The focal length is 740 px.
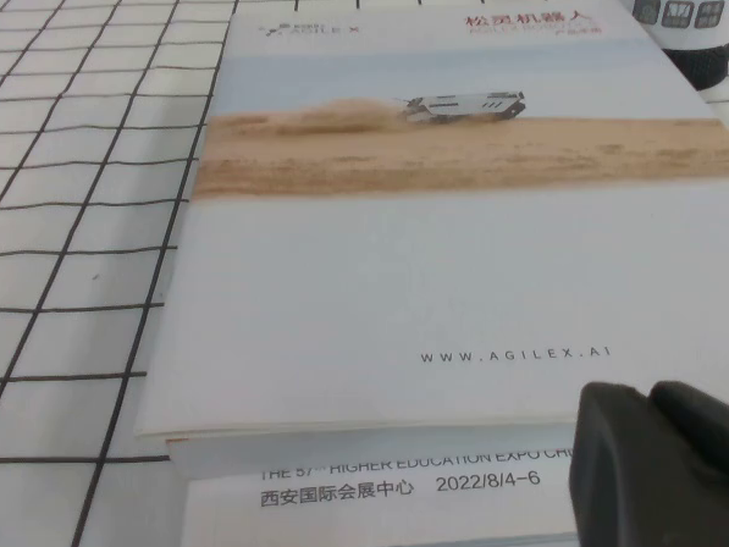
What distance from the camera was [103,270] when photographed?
0.34 m

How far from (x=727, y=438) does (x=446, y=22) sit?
0.34m

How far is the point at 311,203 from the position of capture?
272 millimetres

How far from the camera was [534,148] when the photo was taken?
11.67 inches

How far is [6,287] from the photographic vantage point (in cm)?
33.7

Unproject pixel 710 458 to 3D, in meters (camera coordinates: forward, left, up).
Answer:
(0.091, -0.042, -0.022)

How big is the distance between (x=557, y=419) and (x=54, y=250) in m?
0.26

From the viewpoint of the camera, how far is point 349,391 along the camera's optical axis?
206mm

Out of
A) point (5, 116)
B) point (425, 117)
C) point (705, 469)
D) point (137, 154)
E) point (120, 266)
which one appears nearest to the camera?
point (705, 469)

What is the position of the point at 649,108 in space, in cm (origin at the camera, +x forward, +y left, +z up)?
(31.7, -12.0, 7.0)

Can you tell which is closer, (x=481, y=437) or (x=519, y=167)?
(x=481, y=437)

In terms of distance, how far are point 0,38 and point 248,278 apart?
432mm

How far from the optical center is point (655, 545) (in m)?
0.07

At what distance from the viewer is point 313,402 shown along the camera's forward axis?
203 millimetres

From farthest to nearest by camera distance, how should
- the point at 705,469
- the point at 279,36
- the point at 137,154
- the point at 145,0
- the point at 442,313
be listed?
the point at 145,0 → the point at 137,154 → the point at 279,36 → the point at 442,313 → the point at 705,469

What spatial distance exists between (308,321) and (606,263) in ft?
0.32

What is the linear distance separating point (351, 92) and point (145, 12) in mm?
321

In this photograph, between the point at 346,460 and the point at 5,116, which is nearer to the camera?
the point at 346,460

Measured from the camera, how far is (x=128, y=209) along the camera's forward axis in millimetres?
380

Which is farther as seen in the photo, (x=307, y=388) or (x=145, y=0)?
(x=145, y=0)

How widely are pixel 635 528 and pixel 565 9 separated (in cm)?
37.6

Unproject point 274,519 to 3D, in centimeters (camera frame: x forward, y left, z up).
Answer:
(20.5, 2.5, -6.8)

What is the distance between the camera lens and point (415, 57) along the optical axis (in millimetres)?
364
